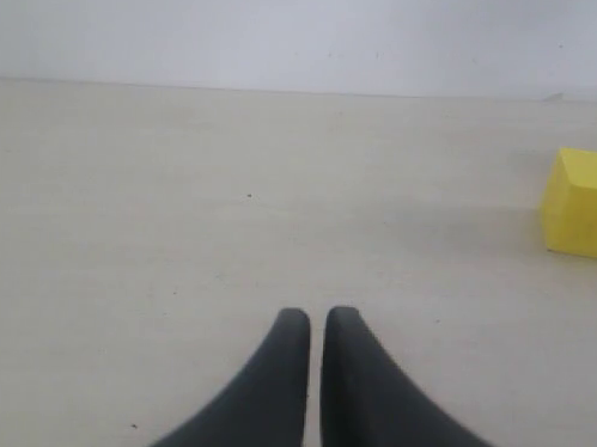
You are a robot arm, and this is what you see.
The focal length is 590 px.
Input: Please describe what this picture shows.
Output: A dark two-fingered gripper is positioned over a pale, mostly bare surface, with a yellow block partly visible at the right edge.
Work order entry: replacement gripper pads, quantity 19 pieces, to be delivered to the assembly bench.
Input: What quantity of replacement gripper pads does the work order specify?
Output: The work order specifies 19 pieces.
Input: Along the viewing direction, how far away is the point at 49,117 (cm)? Use a full sentence.
Output: The depth of the point at 49,117 is 59.2 cm.
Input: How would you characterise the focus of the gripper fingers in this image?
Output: Blurry and out of focus
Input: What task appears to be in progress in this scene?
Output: The task is unclear, as the gripper is not holding any visible object.
Input: For this image, is the camera closer to the cube at 596,204 or not, when compared with the point at 110,26?
Output: yes
